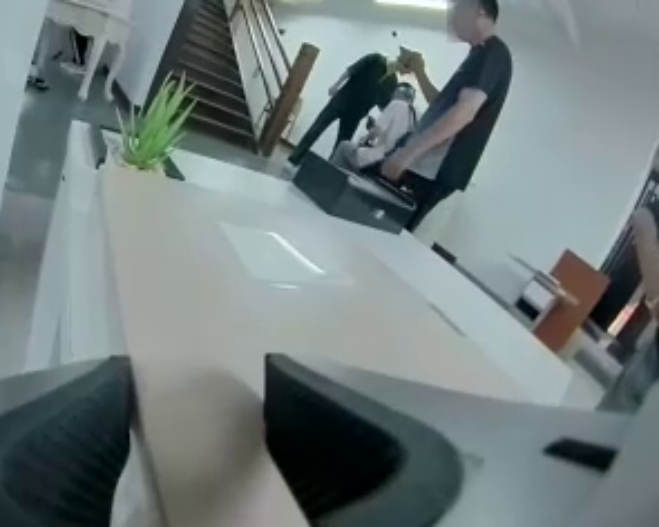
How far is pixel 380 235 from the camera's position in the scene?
0.715 m

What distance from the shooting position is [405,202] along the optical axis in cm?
80.4

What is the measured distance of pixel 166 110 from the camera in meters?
0.250

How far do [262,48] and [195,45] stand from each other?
34.97 inches

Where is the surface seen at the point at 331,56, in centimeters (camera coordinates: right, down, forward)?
(20.1, -286.2, 434.2)

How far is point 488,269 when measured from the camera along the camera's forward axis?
3.473 metres

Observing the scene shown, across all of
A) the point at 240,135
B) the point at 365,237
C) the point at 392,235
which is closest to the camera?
the point at 365,237

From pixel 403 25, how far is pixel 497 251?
283.0 cm

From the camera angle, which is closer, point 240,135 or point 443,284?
point 443,284

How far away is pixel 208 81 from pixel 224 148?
39.30 inches

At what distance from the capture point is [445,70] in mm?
3555

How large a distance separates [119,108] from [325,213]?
104.68 inches

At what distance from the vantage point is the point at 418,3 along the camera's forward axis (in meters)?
3.125

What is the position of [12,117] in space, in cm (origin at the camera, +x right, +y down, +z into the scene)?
(-82.8, -37.6, 57.1)

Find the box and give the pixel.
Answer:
(280,257)

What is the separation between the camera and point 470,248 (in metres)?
3.554

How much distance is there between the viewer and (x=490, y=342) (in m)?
0.541

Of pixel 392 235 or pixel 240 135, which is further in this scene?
pixel 240 135
